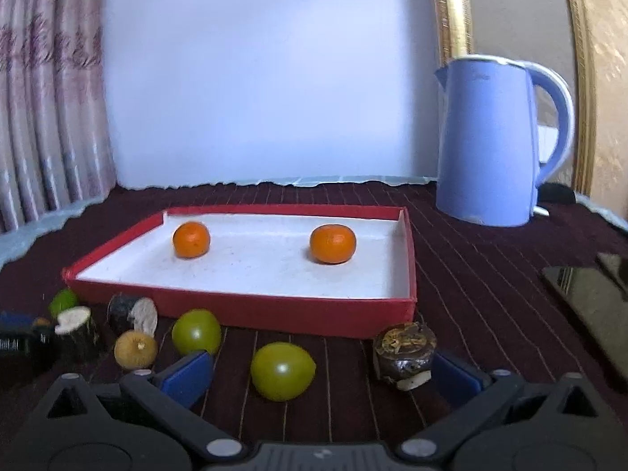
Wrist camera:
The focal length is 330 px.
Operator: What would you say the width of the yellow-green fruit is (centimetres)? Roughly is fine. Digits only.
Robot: 3
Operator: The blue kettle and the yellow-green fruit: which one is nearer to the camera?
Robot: yellow-green fruit
